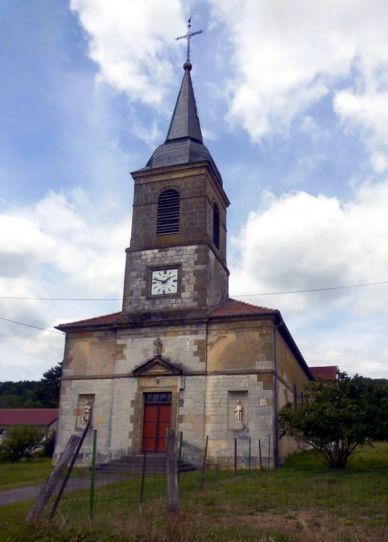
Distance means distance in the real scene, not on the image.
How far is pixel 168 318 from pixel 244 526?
12369mm

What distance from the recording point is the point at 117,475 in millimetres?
16922

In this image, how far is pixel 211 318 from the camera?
2023 cm

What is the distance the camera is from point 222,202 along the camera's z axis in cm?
2586

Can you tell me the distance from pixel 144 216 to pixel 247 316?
23.0 ft

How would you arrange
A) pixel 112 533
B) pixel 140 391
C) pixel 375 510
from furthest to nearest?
pixel 140 391, pixel 375 510, pixel 112 533

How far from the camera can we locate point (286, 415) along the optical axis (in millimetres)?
17922

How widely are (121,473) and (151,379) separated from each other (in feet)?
13.4

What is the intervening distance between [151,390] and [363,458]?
28.1ft

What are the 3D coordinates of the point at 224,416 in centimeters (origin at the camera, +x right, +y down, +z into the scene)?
(113, 534, 1880)

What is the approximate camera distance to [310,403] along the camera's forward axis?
1762 centimetres

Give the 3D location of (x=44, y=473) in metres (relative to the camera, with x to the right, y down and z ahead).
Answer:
(-5.30, 7.15, 18.11)

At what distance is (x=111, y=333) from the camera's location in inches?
856

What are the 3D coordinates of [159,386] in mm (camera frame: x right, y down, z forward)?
(-1355, 4508, 20000)

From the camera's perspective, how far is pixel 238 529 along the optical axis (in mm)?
8516

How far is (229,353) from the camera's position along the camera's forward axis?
1961 cm

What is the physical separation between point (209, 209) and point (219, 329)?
19.4ft

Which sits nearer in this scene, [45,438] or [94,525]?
[94,525]

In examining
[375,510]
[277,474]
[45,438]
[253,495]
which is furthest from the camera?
[45,438]

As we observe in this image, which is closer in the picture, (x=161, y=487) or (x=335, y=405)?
(x=161, y=487)

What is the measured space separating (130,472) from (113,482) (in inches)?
114

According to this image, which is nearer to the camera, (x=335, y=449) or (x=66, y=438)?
(x=335, y=449)

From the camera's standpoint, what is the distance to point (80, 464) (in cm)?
1967
